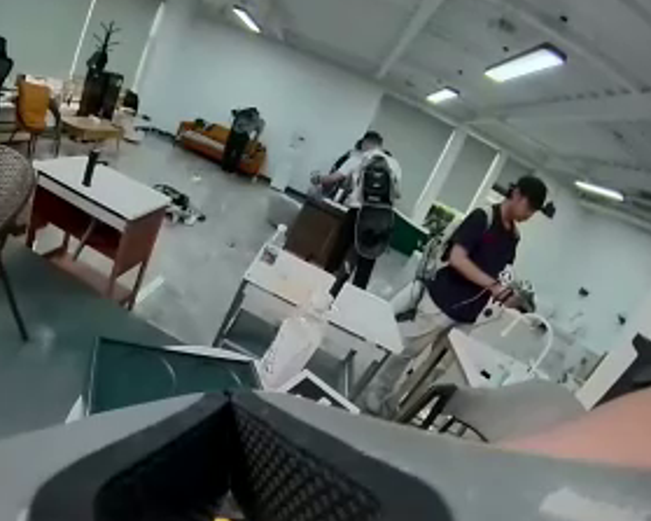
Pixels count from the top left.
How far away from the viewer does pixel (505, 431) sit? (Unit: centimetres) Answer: Maybe 101.2 centimetres.
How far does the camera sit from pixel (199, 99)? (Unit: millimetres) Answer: Maybe 4940 millimetres.
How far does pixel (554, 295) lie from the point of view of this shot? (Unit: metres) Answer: It's 5.021 metres away.
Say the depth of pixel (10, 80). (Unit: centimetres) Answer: 264.7 centimetres, roughly.
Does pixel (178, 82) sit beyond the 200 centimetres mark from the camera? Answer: yes
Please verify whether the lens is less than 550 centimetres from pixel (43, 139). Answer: yes
